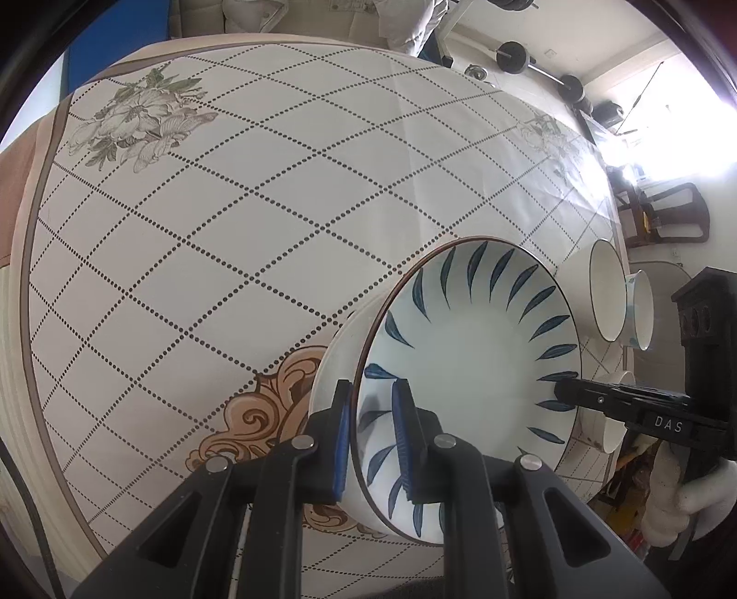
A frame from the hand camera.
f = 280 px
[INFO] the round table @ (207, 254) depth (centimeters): 17.4
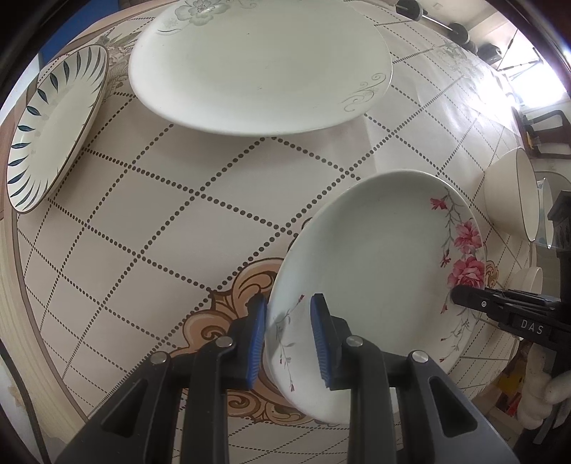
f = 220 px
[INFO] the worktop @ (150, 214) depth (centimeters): 12.9
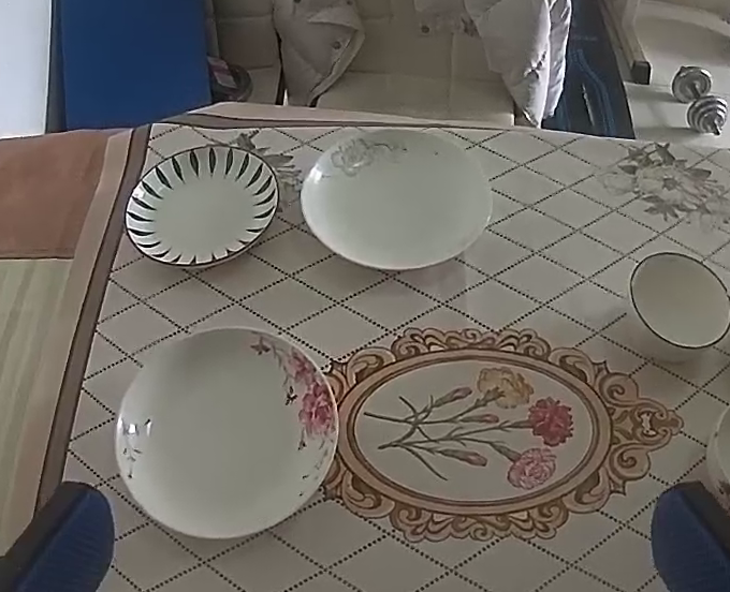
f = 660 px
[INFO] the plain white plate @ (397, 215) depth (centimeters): 71.1
